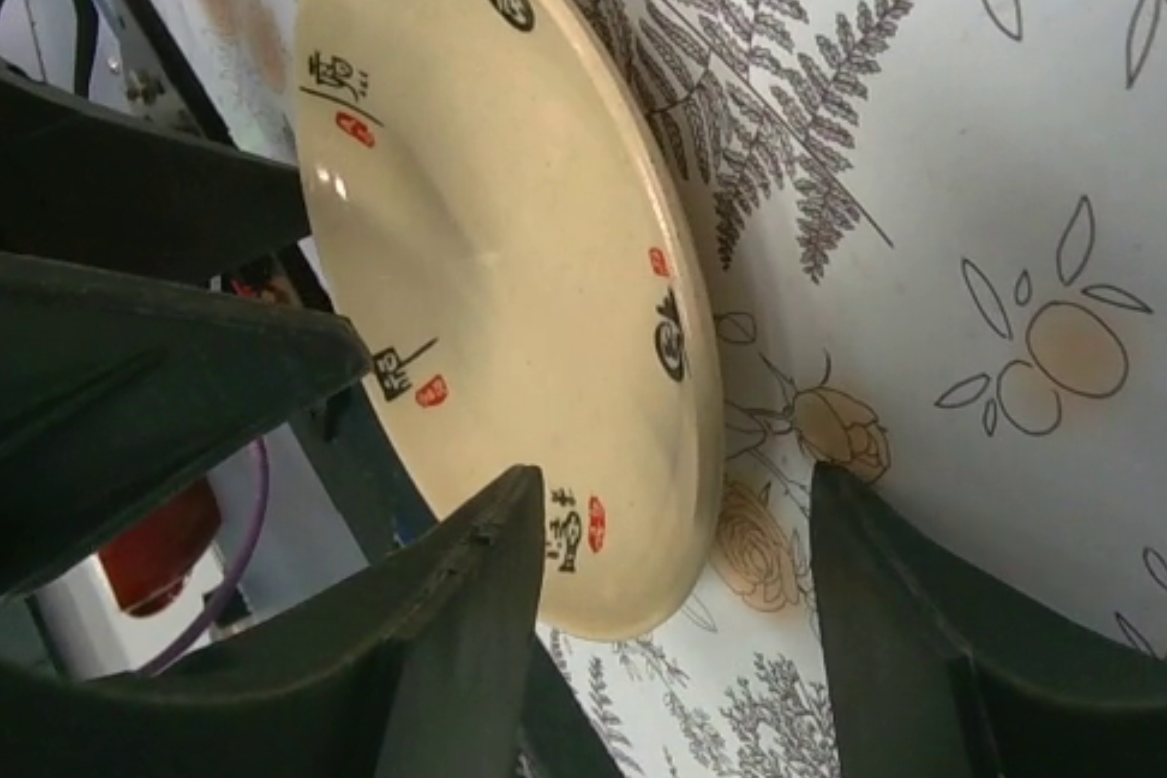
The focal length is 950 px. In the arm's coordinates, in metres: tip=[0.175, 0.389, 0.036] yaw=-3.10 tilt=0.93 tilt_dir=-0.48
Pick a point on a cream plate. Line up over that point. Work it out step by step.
Cream plate: at (505, 246)
Where the gripper would land: (696, 475)
Gap right in the picture ≈ -0.076 m
Gap up in the picture ≈ 0.015 m
Picture right, in the arm's axes = (cos(yaw), sin(yaw)) = (cos(-3.10), sin(-3.10)) = (-0.999, -0.042)
Picture up, in the arm's axes = (-sin(yaw), cos(yaw)) = (0.042, -0.999)
Move = gap right × picture right + gap up × picture up = -0.076 × (-0.999, -0.042) + 0.015 × (0.042, -0.999) = (0.077, -0.012) m
New position = tip + move = (0.175, 0.389) + (0.077, -0.012) = (0.252, 0.377) m
Length of the move = √(0.077² + (-0.012)²) = 0.078 m
Lined up before the move (within 0.02 m)? 0.078 ≥ 0.02, so no
